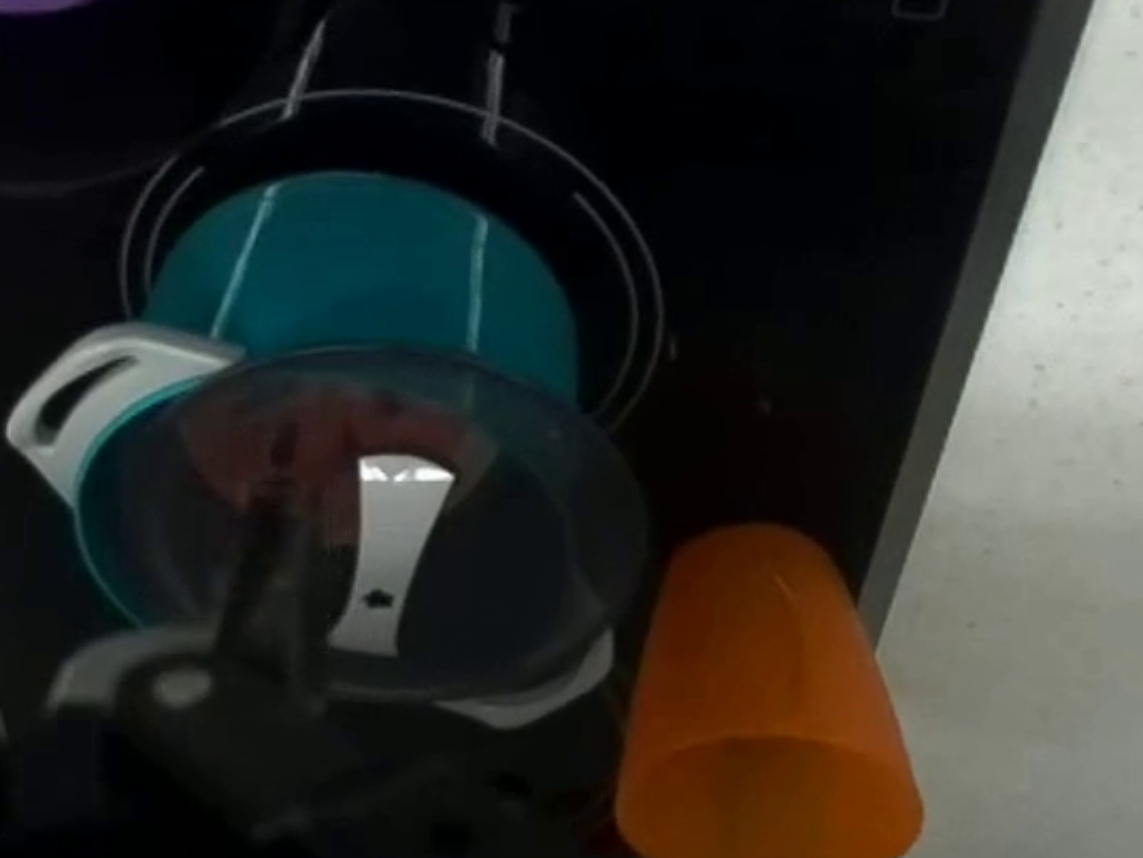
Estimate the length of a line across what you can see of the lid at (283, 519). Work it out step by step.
Actual size ≈ 12.7 cm
Opposite edges: (77, 514), (645, 530)
Size in the image = √((645 − 77)² + (530 − 514)²) = 568 px
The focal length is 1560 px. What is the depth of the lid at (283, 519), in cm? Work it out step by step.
Distance from the camera = focal length × actual size ÷ size in the image = 1560 × 12.7 ÷ 568 = 34.9 cm
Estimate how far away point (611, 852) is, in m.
0.581
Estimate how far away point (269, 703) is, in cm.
11.4
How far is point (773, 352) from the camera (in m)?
0.406
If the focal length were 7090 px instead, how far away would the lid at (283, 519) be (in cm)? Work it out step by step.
Distance from the camera = focal length × actual size ÷ size in the image = 7090 × 12.7 ÷ 568 = 158.5 cm
